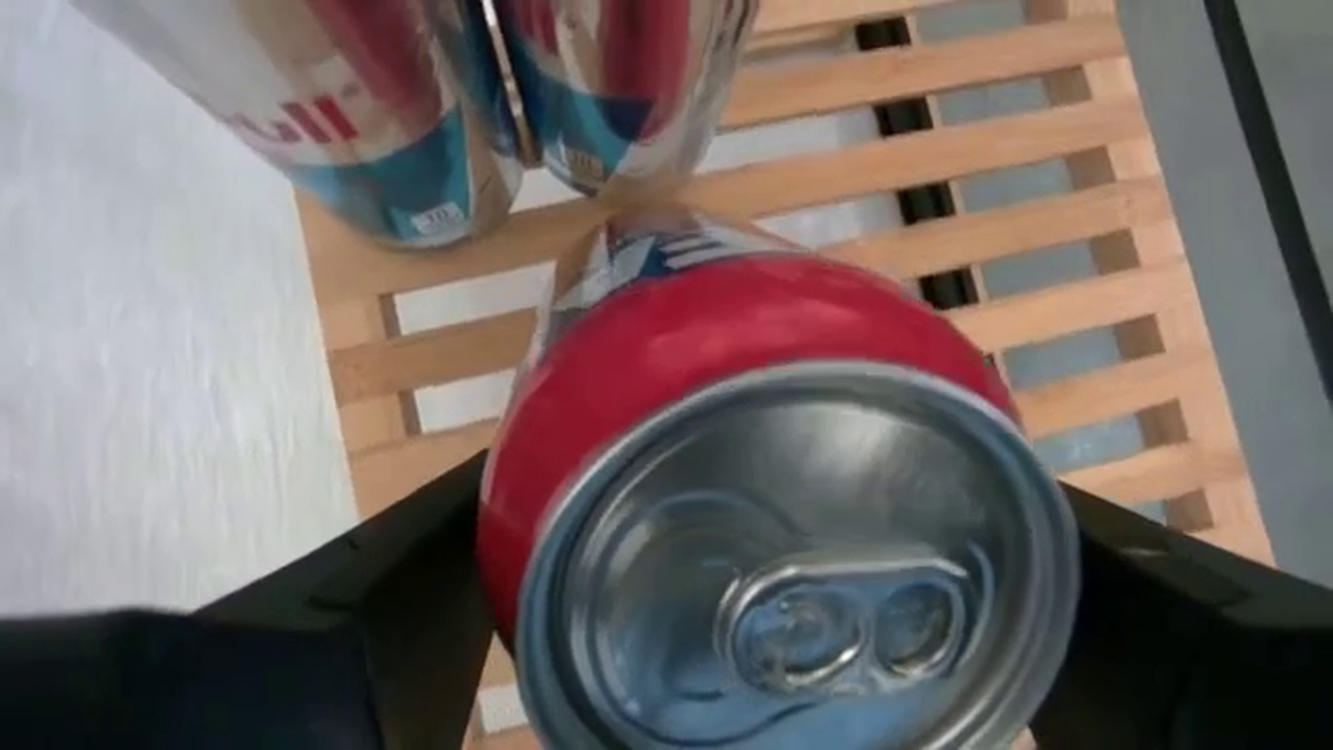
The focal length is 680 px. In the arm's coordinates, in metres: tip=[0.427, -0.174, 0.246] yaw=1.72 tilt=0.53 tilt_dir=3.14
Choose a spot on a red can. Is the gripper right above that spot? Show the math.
Red can: at (727, 357)
Going straight down, the gripper lands at: (730, 488)
Offset right in the picture ≈ -0.008 m
Offset up in the picture ≈ 0.013 m
Picture right, in the arm's axes = (cos(yaw), sin(yaw)) = (cos(1.72), sin(1.72)) = (-0.149, 0.989)
Picture up, in the arm's axes = (-sin(yaw), cos(yaw)) = (-0.989, -0.149)
Move = offset right × picture right + offset up × picture up = -0.008 × (-0.149, 0.989) + 0.013 × (-0.989, -0.149) = (-0.012, -0.010) m
New position = tip + move = (0.427, -0.174) + (-0.012, -0.010) = (0.415, -0.184) m
Distance to move = √((-0.012)² + (-0.010)²) = 0.016 m
Lined up (within 0.02 m)? 0.016 < 0.02, so yes
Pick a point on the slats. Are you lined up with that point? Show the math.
Slats: at (979, 230)
Going straight down, the gripper lands at: (730, 488)
Offset right in the picture ≈ 0.089 m
Offset up in the picture ≈ 0.076 m
Picture right, in the arm's axes = (cos(yaw), sin(yaw)) = (cos(1.72), sin(1.72)) = (-0.149, 0.989)
Picture up, in the arm's axes = (-sin(yaw), cos(yaw)) = (-0.989, -0.149)
Move = offset right × picture right + offset up × picture up = 0.089 × (-0.149, 0.989) + 0.076 × (-0.989, -0.149) = (-0.088, 0.077) m
New position = tip + move = (0.427, -0.174) + (-0.088, 0.077) = (0.339, -0.097) m
Distance to move = √((-0.088)² + 0.077²) = 0.117 m
Lined up (within 0.02 m)? 0.117 ≥ 0.02, so no
